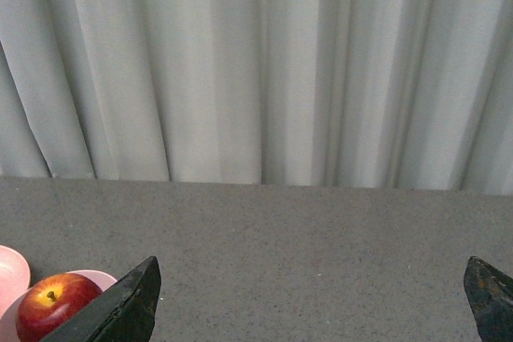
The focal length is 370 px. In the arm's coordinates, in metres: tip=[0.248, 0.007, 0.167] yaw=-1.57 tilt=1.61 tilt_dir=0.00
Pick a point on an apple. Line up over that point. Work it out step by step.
Apple: at (56, 301)
Spot straight below the gripper: below the picture
Gap right in the picture ≈ -0.216 m
Gap up in the picture ≈ 0.175 m
Picture right, in the arm's axes = (cos(yaw), sin(yaw)) = (cos(-1.57), sin(-1.57)) = (0.001, -1.000)
Picture up, in the arm's axes = (-sin(yaw), cos(yaw)) = (1.000, 0.001)
Move = gap right × picture right + gap up × picture up = -0.216 × (0.001, -1.000) + 0.175 × (1.000, 0.001) = (0.175, 0.216) m
New position = tip + move = (0.248, 0.007) + (0.175, 0.216) = (0.423, 0.223) m
Length of the move = √(0.175² + 0.216²) = 0.278 m
Lined up to begin with (within 0.02 m)? 0.278 ≥ 0.02, so no
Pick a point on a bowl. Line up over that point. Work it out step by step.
Bowl: at (4, 335)
Spot straight below the gripper: below the picture
Gap right in the picture ≈ -0.284 m
Gap up in the picture ≈ 0.177 m
Picture right, in the arm's axes = (cos(yaw), sin(yaw)) = (cos(-1.57), sin(-1.57)) = (0.001, -1.000)
Picture up, in the arm's axes = (-sin(yaw), cos(yaw)) = (1.000, 0.001)
Move = gap right × picture right + gap up × picture up = -0.284 × (0.001, -1.000) + 0.177 × (1.000, 0.001) = (0.177, 0.284) m
New position = tip + move = (0.248, 0.007) + (0.177, 0.284) = (0.425, 0.291) m
Length of the move = √(0.177² + 0.284²) = 0.335 m
Lined up to begin with (within 0.02 m)? 0.335 ≥ 0.02, so no
